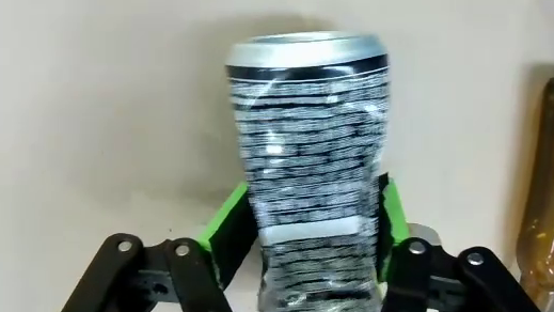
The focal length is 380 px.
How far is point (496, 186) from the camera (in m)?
0.186
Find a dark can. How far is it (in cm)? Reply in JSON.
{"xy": [313, 164], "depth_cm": 12.0}
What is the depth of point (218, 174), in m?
0.147
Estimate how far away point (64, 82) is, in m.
0.125
